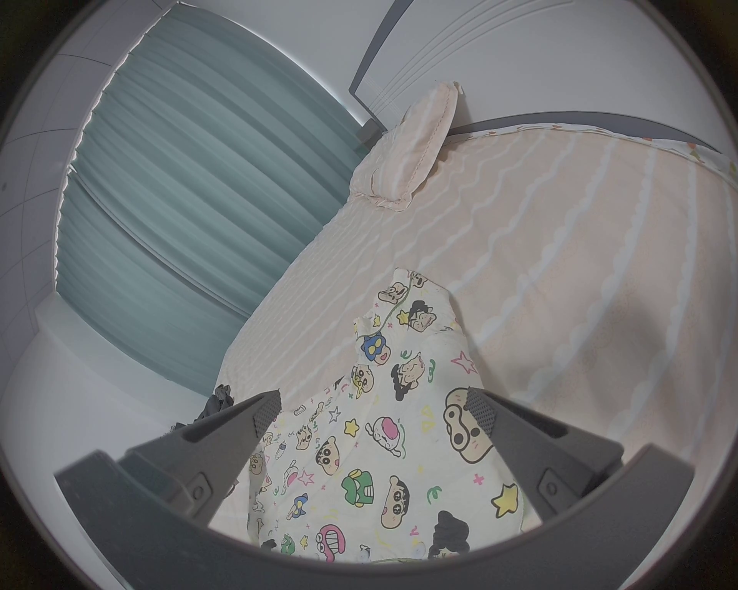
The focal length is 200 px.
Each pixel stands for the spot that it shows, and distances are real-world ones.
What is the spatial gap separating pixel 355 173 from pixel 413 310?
90.0 centimetres

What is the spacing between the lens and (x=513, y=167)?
0.276 meters

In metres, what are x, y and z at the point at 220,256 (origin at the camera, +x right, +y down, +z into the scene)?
(-1.126, -0.303, 1.282)

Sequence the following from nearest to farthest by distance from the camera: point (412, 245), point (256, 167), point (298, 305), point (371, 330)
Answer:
point (371, 330) < point (412, 245) < point (298, 305) < point (256, 167)

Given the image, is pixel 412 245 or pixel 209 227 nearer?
pixel 412 245

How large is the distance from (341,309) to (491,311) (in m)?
0.307

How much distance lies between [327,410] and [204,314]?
69.80 inches

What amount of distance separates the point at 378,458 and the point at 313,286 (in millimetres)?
554

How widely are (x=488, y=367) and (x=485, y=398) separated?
0.114m

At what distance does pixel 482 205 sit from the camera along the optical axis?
0.288 metres

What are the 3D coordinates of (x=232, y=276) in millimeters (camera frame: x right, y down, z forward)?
(-1081, -151, 1388)

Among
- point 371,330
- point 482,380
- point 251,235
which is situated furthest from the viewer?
point 251,235

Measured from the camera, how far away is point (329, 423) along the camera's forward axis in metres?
0.255

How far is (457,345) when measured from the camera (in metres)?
0.182

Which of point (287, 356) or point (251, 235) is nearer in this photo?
point (287, 356)

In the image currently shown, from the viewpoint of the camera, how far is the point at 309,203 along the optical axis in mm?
1321

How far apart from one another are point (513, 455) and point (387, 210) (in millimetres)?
589

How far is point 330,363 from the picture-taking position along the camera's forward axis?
0.345m

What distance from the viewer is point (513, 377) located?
0.146 metres

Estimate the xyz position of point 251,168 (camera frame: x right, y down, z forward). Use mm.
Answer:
(-788, -854, 1075)

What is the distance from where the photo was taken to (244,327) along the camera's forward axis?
1.273 meters

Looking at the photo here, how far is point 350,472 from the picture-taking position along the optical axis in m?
0.189

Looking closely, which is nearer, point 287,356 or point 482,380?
point 482,380
